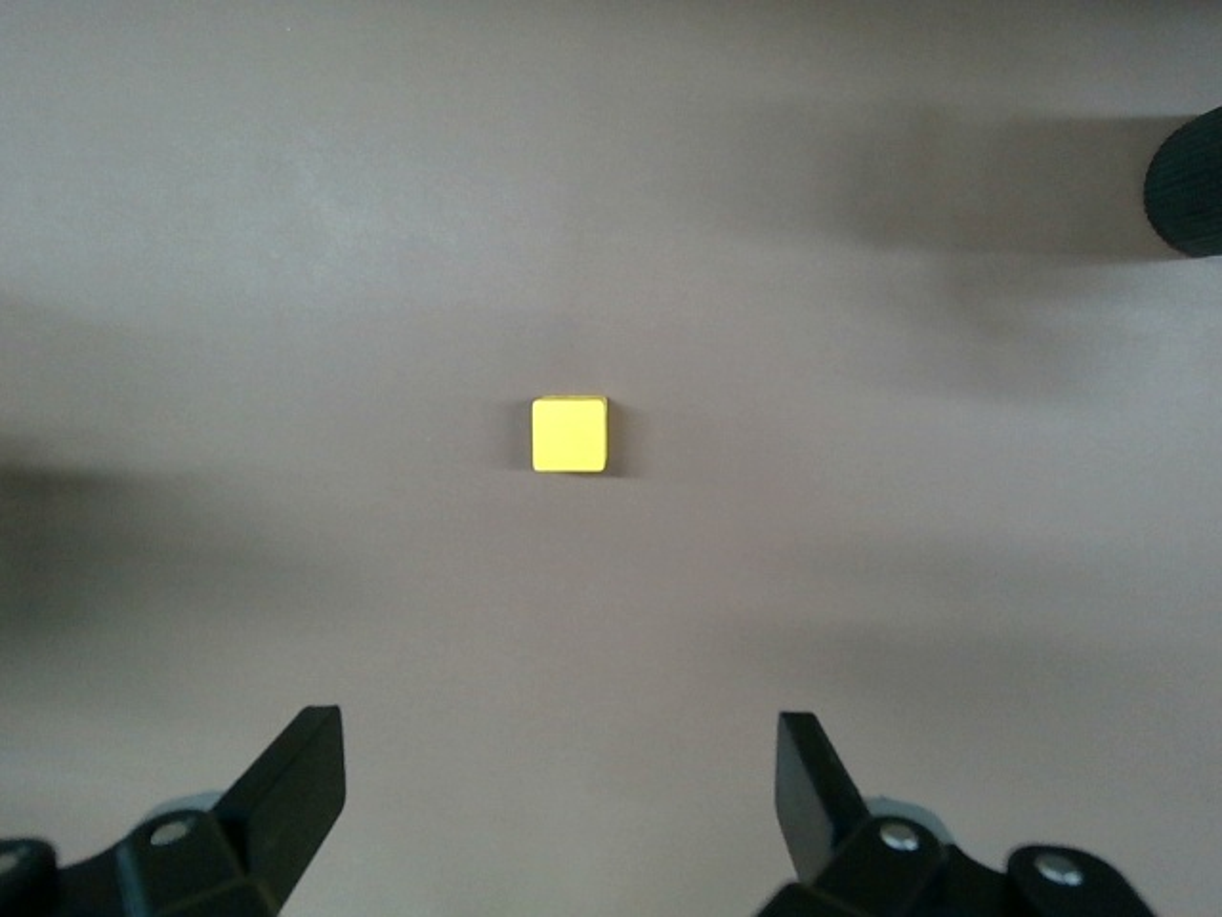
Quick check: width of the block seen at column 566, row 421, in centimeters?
5.0

